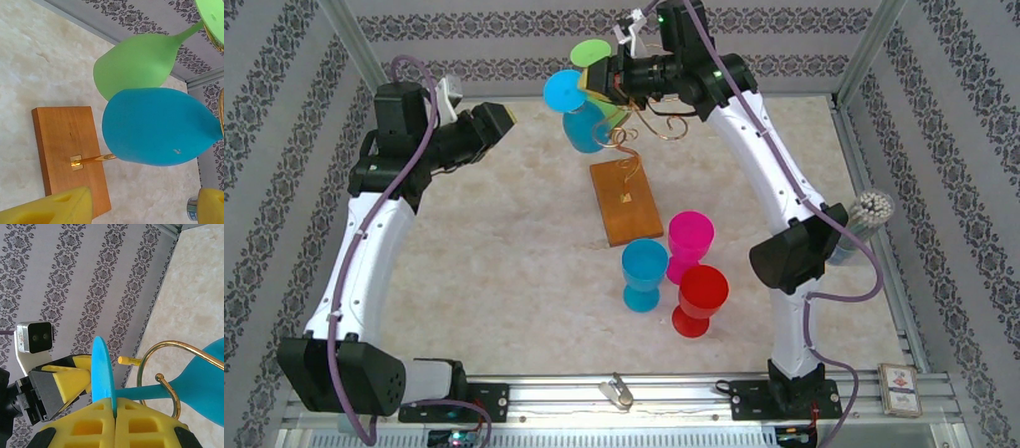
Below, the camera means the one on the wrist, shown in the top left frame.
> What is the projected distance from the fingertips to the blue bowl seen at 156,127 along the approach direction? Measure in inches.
4.3
